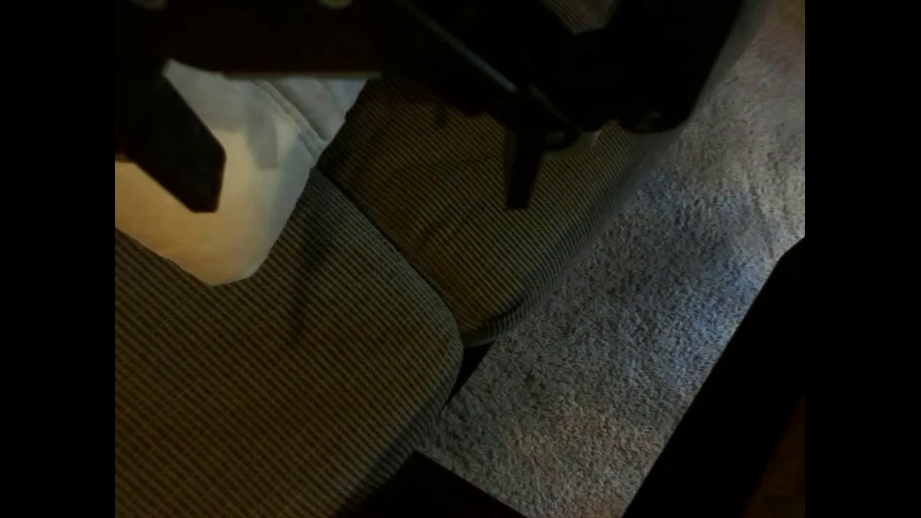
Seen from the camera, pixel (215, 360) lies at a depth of 37.6 cm.
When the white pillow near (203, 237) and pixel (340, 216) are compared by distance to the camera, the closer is the white pillow near (203, 237).
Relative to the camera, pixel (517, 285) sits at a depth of 48.3 cm.
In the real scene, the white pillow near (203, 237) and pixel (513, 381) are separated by 77.1 cm, point to point.
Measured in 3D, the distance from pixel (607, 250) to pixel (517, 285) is 63.7 cm.
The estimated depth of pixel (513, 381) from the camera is 95.2 cm.
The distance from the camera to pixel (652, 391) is 104.8 cm.
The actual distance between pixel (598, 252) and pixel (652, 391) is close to 29.4 cm.
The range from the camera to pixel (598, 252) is 106.1 cm.
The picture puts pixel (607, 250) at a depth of 106.9 cm.
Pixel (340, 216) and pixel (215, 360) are 14.4 cm apart.
